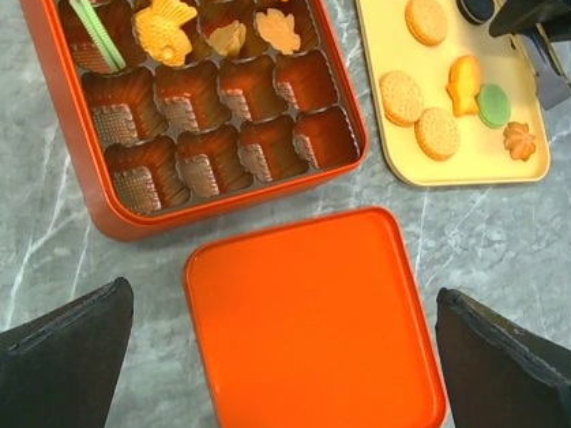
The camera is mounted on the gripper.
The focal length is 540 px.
Q: Select the object closer to the gripper's fingertips: the orange cookie seen at (401, 93) or the fish-shaped cookie seen at (161, 19).
A: fish-shaped cookie
Q: Which object is more distant from the gripper's fingertips, the lid seen at (312, 335) or the yellow tray seen at (483, 161)?
A: yellow tray
